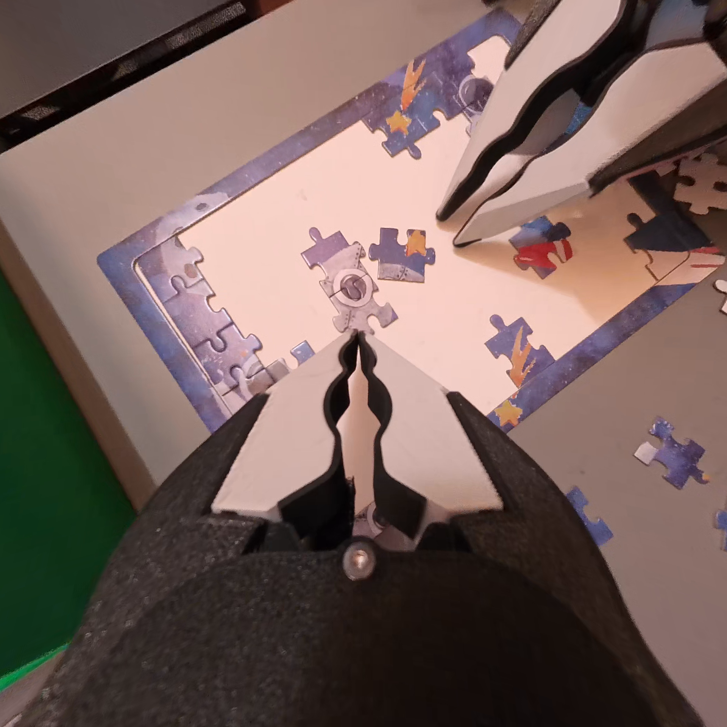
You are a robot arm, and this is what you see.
Prompt: Please report the distance between the lens and point 340,85.
Response: 19.1 cm.

Prompt: Which is the closer of the two, point 306,382 or point 348,289?
Response: Point 306,382.

Prompt: camera to the blue-bordered puzzle tray seen at 130,275 distance pls
Response: 17.4 cm.

Prompt: How far back from the lens is point 358,111?
Response: 18.9 cm.

Prompt: In this picture, how far from the camera is point 297,272?
Response: 17.7 cm.

